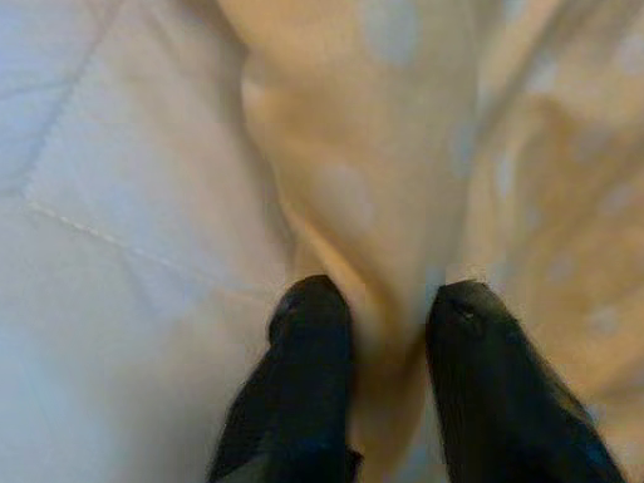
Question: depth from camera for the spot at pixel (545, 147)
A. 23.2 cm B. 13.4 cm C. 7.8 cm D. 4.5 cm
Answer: B

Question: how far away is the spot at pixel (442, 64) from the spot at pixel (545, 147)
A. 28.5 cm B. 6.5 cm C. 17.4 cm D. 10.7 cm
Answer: B

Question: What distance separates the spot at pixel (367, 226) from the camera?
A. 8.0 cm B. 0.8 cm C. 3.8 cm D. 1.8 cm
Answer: A

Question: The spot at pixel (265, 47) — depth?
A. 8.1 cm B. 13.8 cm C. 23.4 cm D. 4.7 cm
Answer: A

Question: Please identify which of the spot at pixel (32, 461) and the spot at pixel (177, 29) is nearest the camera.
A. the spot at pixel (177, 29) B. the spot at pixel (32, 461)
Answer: B

